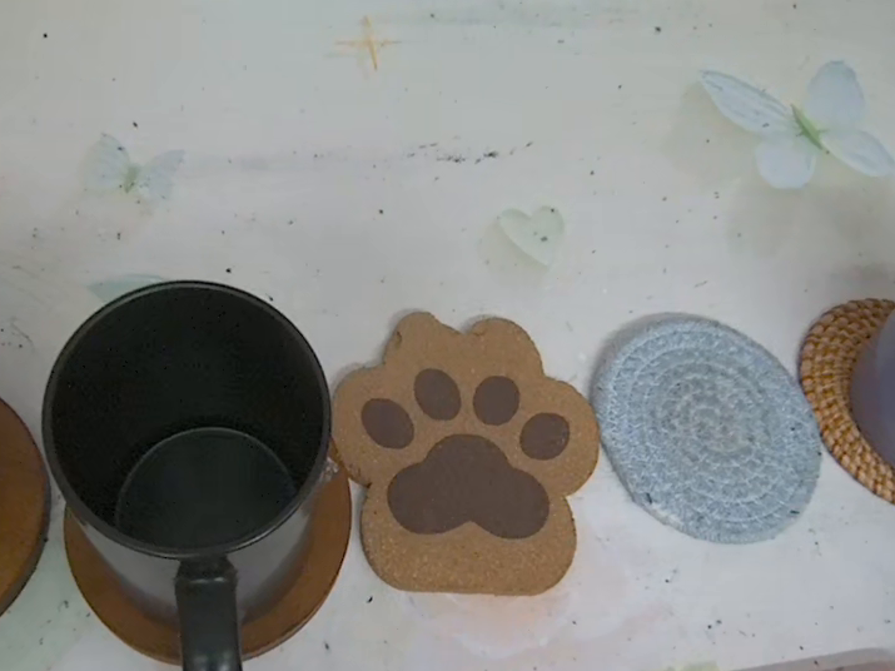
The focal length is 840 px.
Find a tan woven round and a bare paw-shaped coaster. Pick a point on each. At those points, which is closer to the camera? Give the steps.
Tan woven round: pixel (846, 328), depth ≈ 42.2 cm
Bare paw-shaped coaster: pixel (471, 442), depth ≈ 36.1 cm
Comparison: 36.1 < 42.2
Closer to the camera: bare paw-shaped coaster
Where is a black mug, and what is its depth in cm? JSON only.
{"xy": [187, 406], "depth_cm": 31.1}
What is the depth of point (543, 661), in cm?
33.4
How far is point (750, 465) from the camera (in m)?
0.378
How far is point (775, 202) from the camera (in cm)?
45.5
